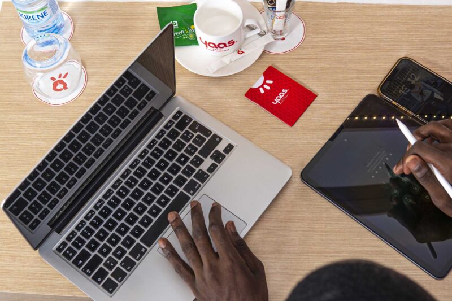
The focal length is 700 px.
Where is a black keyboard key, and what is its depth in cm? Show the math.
Location: (164, 219)
Endpoints: (144, 244), (185, 194)
Size in pixels = √((185 − 144)² + (244 − 194)²) = 65 px
True size ≈ 9.4 cm
Depth = focal length × true size ÷ size in pixels = 700 × 9.4 ÷ 65 = 101.2 cm
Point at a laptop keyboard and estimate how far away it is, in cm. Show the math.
Location: (143, 201)
Endpoints: (81, 272), (206, 128)
Size in pixels = √((206 − 81)² + (272 − 128)²) = 191 px
True size ≈ 28.1 cm
Depth = focal length × true size ÷ size in pixels = 700 × 28.1 ÷ 191 = 103.0 cm
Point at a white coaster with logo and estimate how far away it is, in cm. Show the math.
Location: (60, 87)
Endpoints: (34, 94), (87, 79)
Size in pixels = √((87 − 34)² + (94 − 79)²) = 55 px
True size ≈ 8.8 cm
Depth = focal length × true size ÷ size in pixels = 700 × 8.8 ÷ 55 = 112.0 cm
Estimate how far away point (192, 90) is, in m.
1.114
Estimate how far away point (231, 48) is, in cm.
110.2
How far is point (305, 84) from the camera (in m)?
1.107
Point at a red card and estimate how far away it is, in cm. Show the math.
Location: (281, 95)
Endpoints: (254, 83), (307, 108)
Size in pixels = √((307 − 254)² + (108 − 83)²) = 59 px
True size ≈ 9.0 cm
Depth = focal length × true size ÷ size in pixels = 700 × 9.0 ÷ 59 = 106.8 cm
